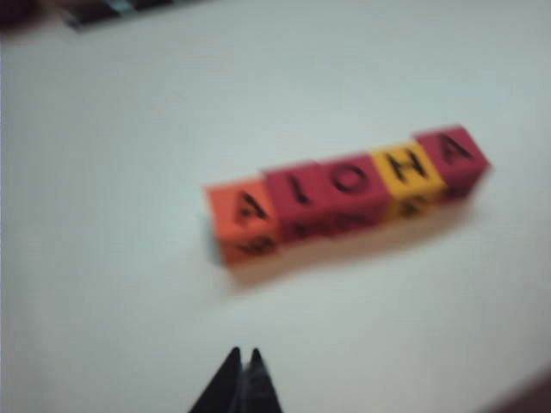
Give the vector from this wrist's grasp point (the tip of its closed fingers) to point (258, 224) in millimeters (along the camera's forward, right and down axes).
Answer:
(216, -10, -24)

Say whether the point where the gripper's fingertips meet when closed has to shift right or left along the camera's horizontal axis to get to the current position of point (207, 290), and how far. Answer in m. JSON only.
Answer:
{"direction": "left", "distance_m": 0.055}

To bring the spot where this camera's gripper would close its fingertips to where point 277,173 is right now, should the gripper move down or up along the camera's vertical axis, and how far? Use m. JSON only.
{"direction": "up", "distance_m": 0.068}

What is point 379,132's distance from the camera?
0.43 m

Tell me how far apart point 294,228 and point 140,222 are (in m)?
0.15

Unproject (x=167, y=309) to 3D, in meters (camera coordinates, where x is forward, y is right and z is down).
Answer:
(0.326, -0.096, 0.085)

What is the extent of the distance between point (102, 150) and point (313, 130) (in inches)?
8.94

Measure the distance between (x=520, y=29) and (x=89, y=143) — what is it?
0.58m

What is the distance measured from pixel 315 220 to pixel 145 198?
0.17 metres

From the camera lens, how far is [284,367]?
0.989 feet

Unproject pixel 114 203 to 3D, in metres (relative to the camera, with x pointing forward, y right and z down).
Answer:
(0.380, -0.163, -0.004)

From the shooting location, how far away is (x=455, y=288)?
33.7 centimetres

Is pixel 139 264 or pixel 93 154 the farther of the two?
pixel 93 154

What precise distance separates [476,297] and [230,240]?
0.21 metres

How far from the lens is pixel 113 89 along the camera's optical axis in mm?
461

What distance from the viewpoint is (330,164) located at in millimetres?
344

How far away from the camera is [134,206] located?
0.38 metres

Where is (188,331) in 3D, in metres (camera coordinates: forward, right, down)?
(0.316, -0.076, 0.100)

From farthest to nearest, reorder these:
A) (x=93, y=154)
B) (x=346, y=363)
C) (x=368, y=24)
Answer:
(x=368, y=24) > (x=93, y=154) > (x=346, y=363)

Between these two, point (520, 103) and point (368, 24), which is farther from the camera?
point (368, 24)

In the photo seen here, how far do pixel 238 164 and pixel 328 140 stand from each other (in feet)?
0.34

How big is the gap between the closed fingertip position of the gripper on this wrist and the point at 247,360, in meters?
0.23

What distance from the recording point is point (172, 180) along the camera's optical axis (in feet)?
1.30

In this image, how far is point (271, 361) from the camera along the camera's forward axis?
304 mm

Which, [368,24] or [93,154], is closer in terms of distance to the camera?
[93,154]

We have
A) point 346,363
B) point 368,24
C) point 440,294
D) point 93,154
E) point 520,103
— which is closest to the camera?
point 346,363

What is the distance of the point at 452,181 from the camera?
1.142 feet
